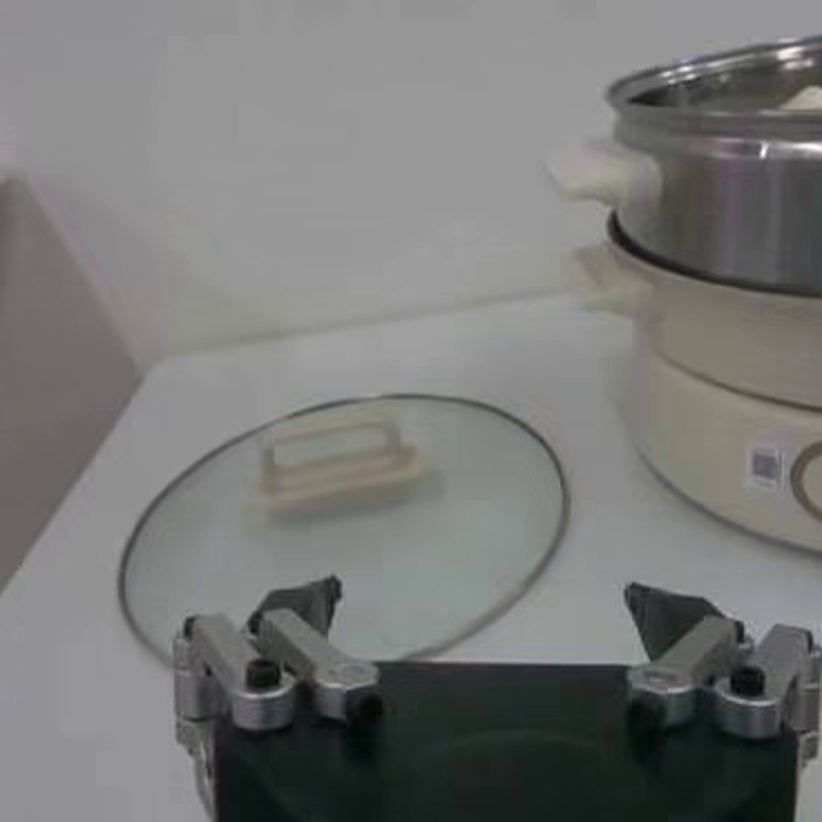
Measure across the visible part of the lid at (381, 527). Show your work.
True size ≈ 27.8 cm
Opposite edges: (137, 527), (564, 527)
Size in the image = 564 − 137 = 427 px
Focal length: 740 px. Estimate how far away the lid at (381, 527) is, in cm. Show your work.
Depth = focal length × true size / size in the image = 740 × 27.8 / 427 = 48.2 cm
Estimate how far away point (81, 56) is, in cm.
60.9
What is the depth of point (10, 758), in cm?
34.4
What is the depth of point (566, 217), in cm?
69.8
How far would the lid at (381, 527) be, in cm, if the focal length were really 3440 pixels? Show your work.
Depth = focal length × true size / size in the image = 3440 × 27.8 / 427 = 224.0 cm
